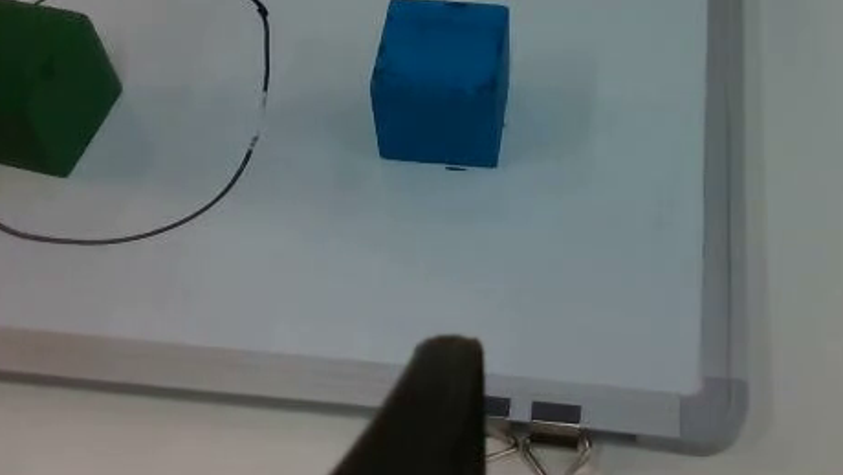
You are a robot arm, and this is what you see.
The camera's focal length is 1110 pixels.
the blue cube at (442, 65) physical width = 0.052 meters
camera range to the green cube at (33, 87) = 0.431 meters
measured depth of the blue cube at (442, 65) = 0.432 meters
